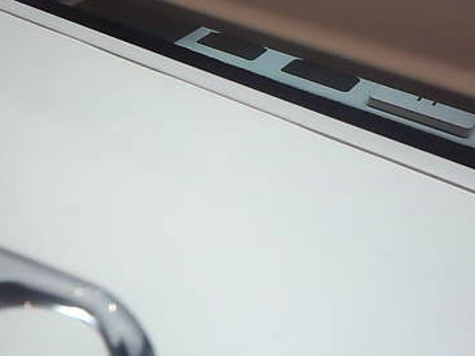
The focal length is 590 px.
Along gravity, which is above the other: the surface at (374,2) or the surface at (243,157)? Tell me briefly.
It's the surface at (374,2).
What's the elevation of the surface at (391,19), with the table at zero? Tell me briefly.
Its height is 1.8 centimetres.
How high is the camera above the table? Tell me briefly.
It's 16.1 centimetres up.
